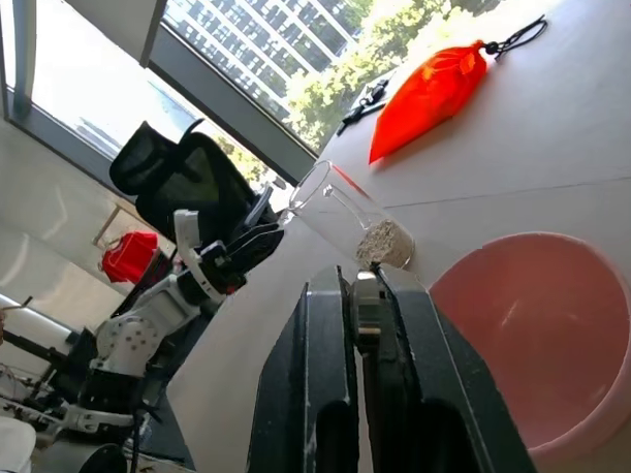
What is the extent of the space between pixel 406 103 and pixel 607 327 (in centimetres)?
43.6

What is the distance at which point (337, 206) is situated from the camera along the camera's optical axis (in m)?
0.419

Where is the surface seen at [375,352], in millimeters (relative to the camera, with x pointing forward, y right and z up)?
(69, 10, -20)

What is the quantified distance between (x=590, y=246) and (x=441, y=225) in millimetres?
208

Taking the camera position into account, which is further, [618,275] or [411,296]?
[618,275]

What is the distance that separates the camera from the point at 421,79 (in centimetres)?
55.6

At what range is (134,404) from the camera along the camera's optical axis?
0.461 metres

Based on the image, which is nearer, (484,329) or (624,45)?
(484,329)

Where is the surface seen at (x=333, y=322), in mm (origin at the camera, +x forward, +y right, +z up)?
(72, 3, -15)

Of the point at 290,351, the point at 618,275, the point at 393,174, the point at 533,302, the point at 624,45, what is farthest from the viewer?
the point at 393,174

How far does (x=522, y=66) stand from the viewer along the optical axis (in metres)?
0.480

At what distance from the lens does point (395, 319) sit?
74 millimetres

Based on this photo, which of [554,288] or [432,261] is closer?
[554,288]

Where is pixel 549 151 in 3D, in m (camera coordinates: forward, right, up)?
(0.361, 0.209, 0.076)

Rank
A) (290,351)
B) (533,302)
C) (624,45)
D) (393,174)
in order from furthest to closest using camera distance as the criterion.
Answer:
(393,174) → (624,45) → (533,302) → (290,351)

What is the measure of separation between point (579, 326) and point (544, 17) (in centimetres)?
45.5

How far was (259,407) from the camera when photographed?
0.201ft

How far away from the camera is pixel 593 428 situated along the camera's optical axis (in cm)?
16.5

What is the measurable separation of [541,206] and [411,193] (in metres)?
0.186

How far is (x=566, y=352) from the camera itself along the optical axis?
0.755 ft

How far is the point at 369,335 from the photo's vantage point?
0.071 metres

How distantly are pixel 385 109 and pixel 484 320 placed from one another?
0.411 metres

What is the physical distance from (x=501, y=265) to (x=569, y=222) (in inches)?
3.32
